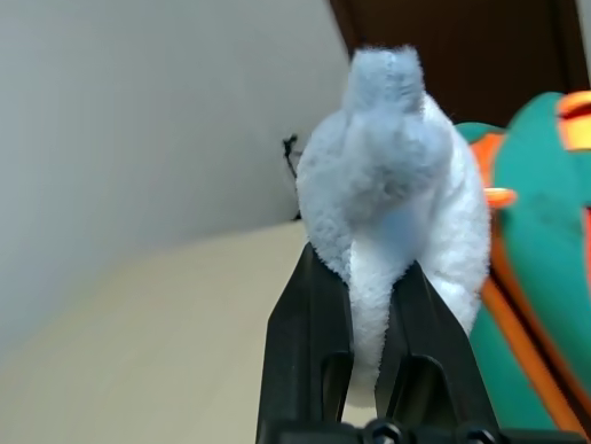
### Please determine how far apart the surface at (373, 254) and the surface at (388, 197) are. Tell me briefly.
The surface at (373, 254) and the surface at (388, 197) sit about 13 millimetres from each other.

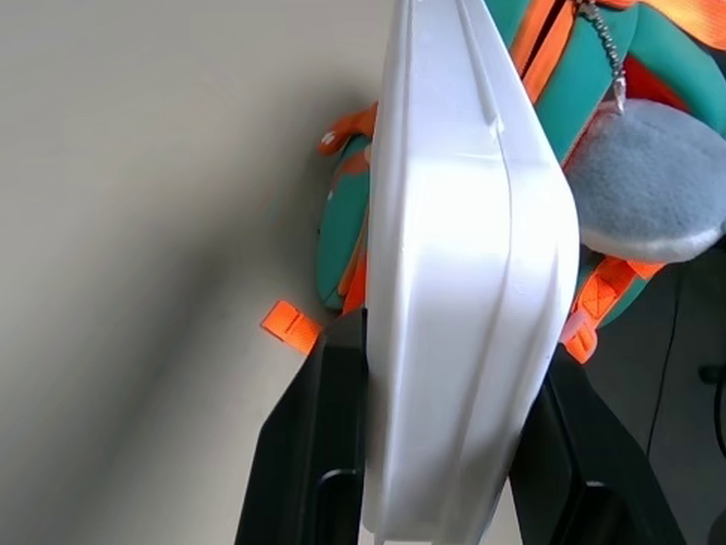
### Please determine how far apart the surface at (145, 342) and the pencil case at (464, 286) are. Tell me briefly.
The surface at (145, 342) and the pencil case at (464, 286) sit about 318 millimetres from each other.

